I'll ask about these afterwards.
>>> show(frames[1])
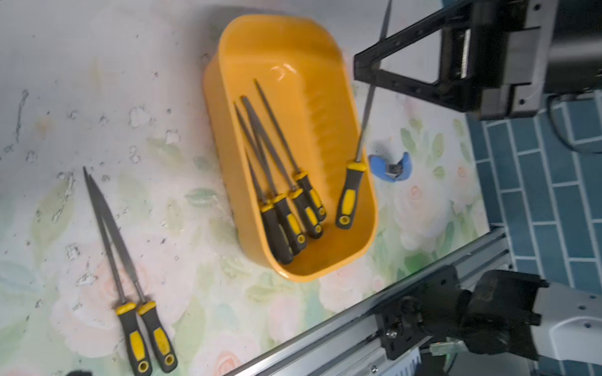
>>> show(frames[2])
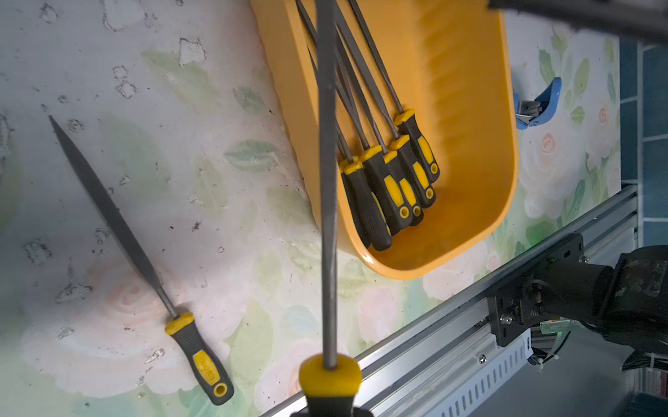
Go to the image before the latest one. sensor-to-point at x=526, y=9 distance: 198 millimetres
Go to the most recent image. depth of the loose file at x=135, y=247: 165 millimetres
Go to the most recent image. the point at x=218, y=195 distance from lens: 188 millimetres
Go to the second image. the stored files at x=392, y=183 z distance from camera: 218 millimetres
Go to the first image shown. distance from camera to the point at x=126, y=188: 280 millimetres
